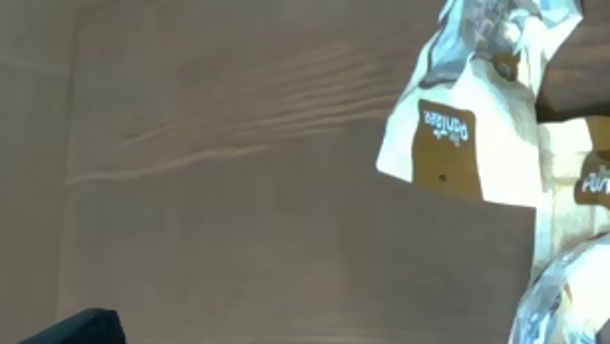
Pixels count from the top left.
camera range to the spot at x=179, y=84 - 69.0 centimeters
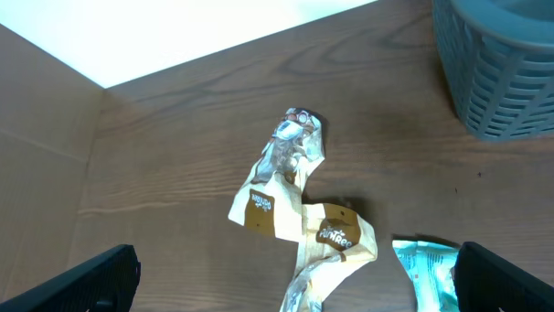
camera range to the spot at x=432, y=250 - 37.1 centimeters
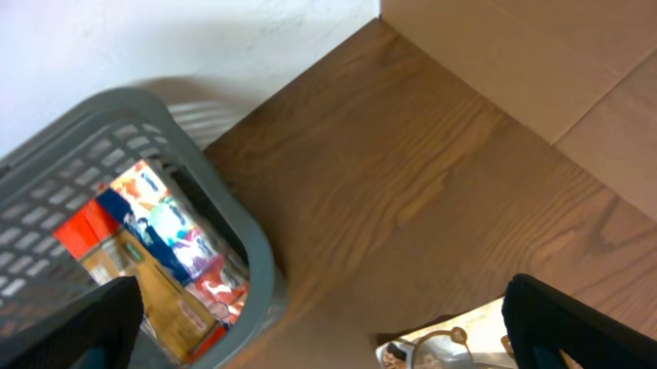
camera range to the spot at x=392, y=163 - 57.3 centimeters
